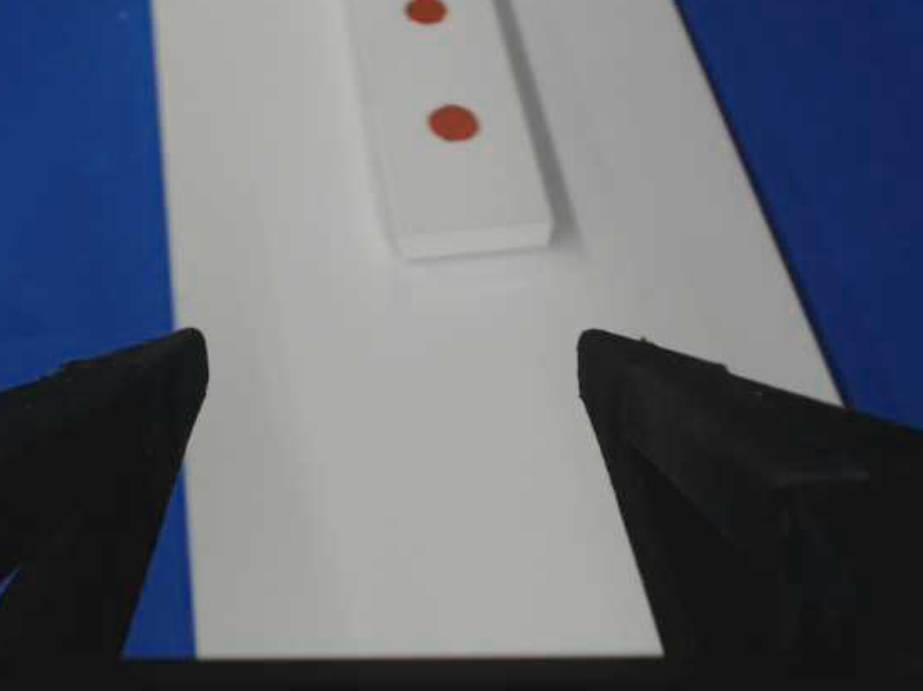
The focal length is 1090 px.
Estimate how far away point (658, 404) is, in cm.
12.0
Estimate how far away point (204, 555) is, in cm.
33.5
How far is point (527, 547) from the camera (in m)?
0.33
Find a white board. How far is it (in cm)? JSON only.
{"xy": [377, 473], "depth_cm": 34.8}
